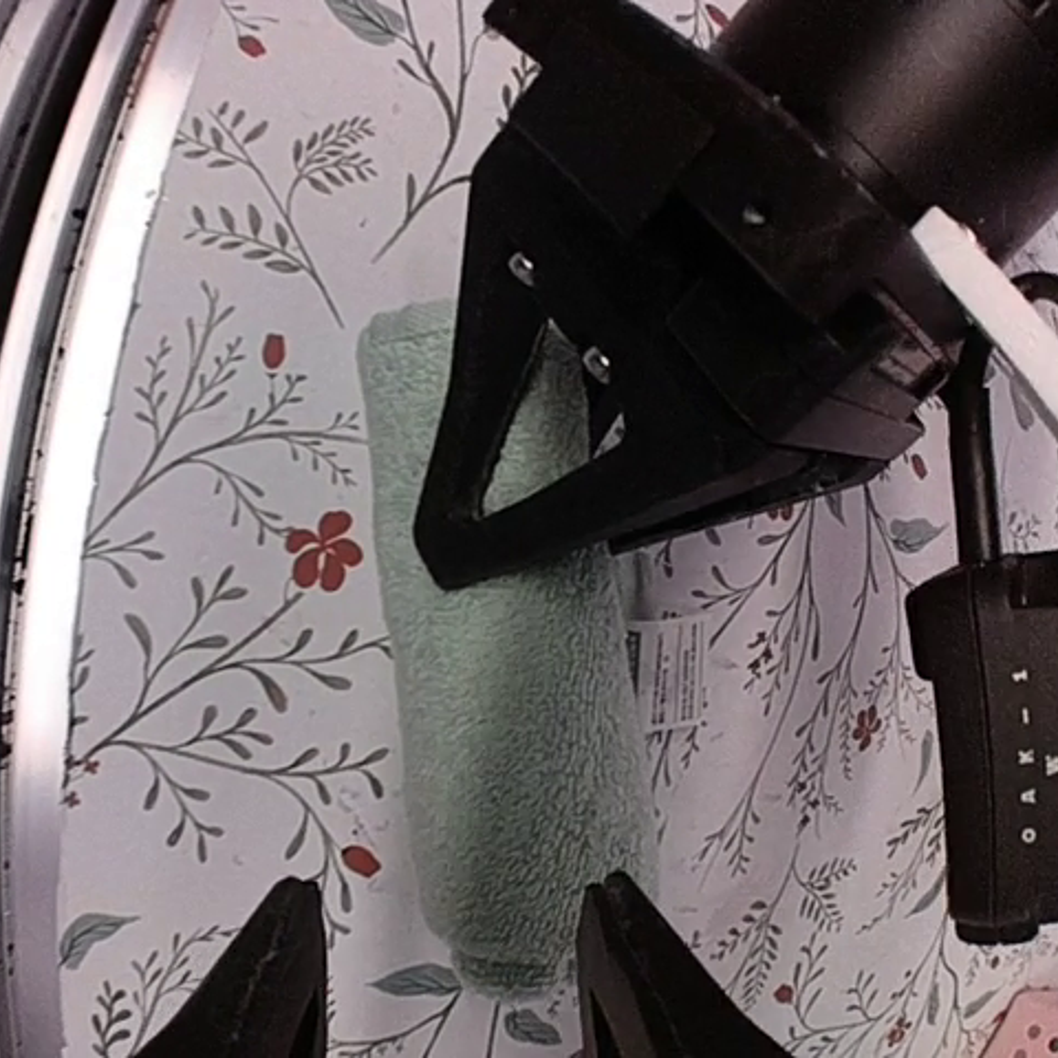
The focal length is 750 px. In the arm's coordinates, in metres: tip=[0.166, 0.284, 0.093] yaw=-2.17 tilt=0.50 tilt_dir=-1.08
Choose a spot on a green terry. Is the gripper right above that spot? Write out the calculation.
Green terry: at (519, 726)
Spot straight below the gripper: (361, 739)
Gap right in the image ≈ 0.025 m
Gap up in the image ≈ 0.012 m
Image right, in the arm's axes = (cos(yaw), sin(yaw)) = (cos(-2.17), sin(-2.17)) = (-0.564, -0.826)
Image up, in the arm's axes = (-sin(yaw), cos(yaw)) = (0.826, -0.564)
Move = gap right · image right + gap up · image up = 0.025 · (-0.564, -0.826) + 0.012 · (0.826, -0.564) = (-0.004, -0.027) m
Goal = tip + move = (0.166, 0.284) + (-0.004, -0.027) = (0.162, 0.257) m
Length of the move = √((-0.004)² + (-0.027)²) = 0.027 m
Lined up (within 0.02 m)? 0.027 ≥ 0.02, so no
